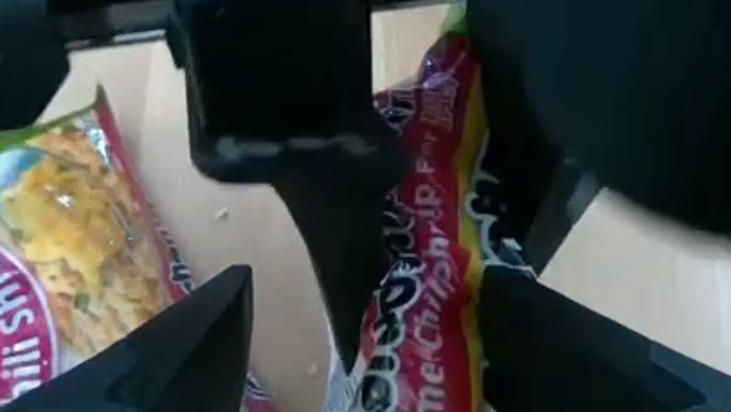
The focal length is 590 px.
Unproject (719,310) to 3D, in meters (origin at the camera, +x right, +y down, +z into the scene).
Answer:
(0.128, 0.038, 0.226)

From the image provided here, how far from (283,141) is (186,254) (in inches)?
5.42

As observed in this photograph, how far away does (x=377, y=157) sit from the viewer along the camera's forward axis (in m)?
0.09

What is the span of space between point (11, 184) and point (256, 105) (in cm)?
12.9

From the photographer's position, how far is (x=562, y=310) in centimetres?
8.8

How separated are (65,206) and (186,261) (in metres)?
0.05

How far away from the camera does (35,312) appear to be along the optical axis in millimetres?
160

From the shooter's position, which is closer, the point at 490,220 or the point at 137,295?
the point at 490,220

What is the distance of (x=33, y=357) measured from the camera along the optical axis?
15.5 centimetres

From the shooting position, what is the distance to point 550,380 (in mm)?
84

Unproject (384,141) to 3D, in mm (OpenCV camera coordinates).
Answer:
(3, -10, 88)

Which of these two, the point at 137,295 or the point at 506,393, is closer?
the point at 506,393

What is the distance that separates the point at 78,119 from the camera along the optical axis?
0.624 ft

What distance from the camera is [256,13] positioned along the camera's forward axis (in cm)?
7.4

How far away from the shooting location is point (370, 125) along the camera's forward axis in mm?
88

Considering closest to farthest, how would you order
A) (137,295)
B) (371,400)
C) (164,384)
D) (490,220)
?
(164,384)
(371,400)
(490,220)
(137,295)

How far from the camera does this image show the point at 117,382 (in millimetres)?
61

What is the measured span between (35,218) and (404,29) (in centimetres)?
15.8

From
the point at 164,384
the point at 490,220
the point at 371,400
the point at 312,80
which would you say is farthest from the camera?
the point at 490,220

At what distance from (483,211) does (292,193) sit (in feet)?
0.17

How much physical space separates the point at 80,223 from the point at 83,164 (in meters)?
0.02

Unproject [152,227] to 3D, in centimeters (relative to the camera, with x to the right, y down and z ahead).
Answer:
(-7.1, 0.7, 18.9)

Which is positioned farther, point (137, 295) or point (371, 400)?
point (137, 295)
